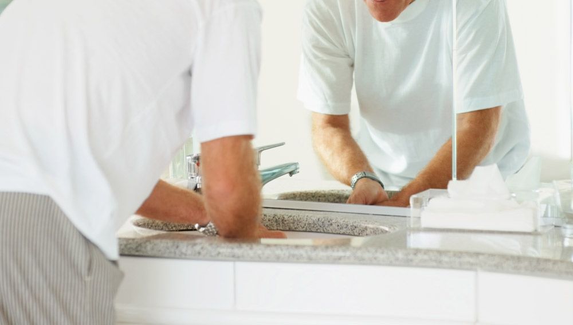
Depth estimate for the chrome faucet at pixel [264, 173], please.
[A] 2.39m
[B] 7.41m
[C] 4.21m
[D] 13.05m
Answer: [A]
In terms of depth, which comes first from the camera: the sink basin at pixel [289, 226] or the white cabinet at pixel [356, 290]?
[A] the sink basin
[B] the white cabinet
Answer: [B]
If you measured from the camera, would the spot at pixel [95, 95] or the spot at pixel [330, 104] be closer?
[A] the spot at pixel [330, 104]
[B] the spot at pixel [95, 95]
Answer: [B]
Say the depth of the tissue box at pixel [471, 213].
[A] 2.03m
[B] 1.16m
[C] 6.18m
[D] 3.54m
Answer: [A]
